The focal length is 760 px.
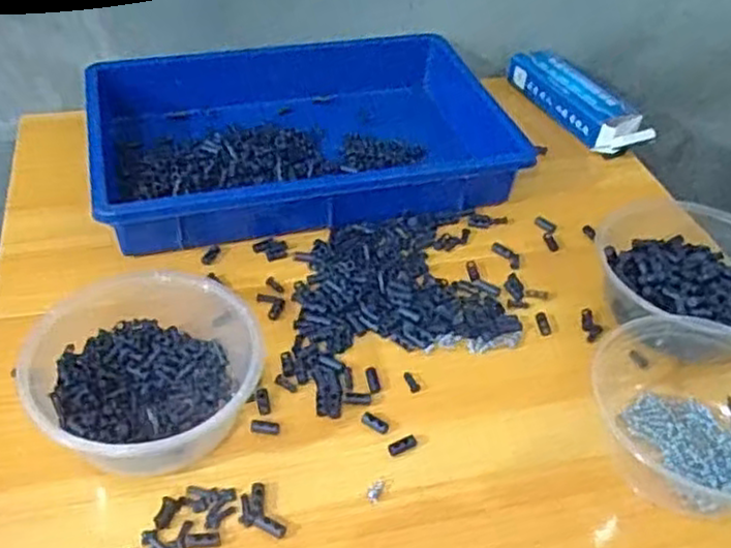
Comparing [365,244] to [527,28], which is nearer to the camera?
[365,244]

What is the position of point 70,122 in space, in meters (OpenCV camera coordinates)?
(-0.303, -0.156, 0.771)

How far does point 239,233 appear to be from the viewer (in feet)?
2.066

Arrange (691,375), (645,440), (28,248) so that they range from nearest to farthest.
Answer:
(645,440), (691,375), (28,248)

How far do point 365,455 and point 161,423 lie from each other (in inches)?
5.20

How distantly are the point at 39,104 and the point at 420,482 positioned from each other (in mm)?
564

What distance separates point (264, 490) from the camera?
1.513 ft

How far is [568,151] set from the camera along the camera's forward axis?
2.524ft

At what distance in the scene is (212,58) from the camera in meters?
0.797

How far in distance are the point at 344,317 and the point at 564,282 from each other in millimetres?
184

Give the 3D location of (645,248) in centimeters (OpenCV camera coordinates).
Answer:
(21.7, -2.0, 59.5)

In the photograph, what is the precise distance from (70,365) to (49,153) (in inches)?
12.48

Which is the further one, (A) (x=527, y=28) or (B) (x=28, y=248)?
(A) (x=527, y=28)

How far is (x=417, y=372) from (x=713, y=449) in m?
0.197

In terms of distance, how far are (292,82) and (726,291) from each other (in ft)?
1.559

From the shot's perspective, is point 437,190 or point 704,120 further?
point 704,120

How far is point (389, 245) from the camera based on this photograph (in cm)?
63.3

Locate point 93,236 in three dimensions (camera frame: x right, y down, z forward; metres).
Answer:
(-0.236, -0.033, 0.650)

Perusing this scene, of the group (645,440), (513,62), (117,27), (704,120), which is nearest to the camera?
(645,440)

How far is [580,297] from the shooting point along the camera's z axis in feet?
1.978

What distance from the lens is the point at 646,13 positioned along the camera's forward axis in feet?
2.874

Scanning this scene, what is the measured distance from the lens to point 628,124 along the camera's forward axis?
0.775 metres

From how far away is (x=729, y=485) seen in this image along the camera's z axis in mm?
473
